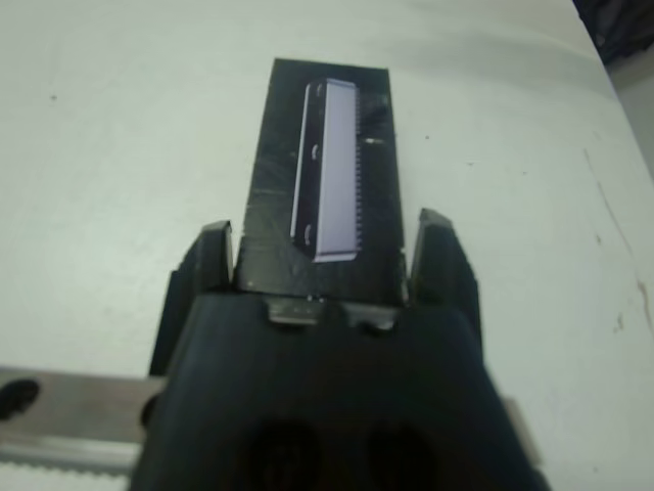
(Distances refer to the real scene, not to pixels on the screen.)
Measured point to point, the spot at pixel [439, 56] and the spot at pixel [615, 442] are 27 cm apart.
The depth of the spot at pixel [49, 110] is 17 cm.
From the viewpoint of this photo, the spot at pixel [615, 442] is 13 cm away.
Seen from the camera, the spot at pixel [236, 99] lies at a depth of 19 cm.
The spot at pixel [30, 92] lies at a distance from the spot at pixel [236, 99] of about 12 cm.
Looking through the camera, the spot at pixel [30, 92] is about 17 cm away.
